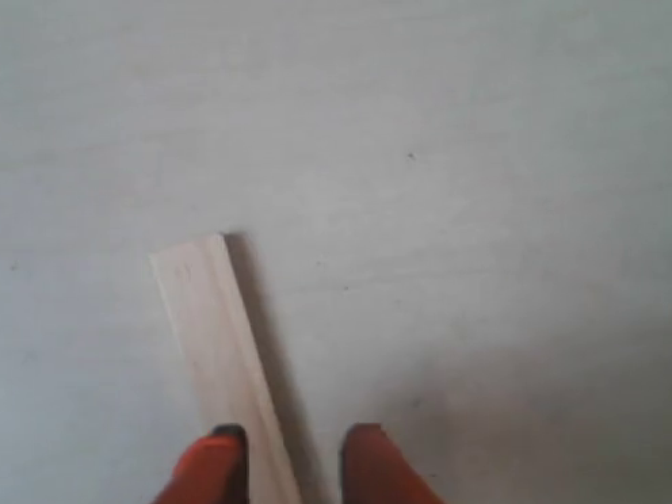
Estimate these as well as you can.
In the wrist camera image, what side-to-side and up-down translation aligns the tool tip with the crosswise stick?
25mm left and 22mm up
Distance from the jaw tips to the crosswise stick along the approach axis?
roughly 49mm
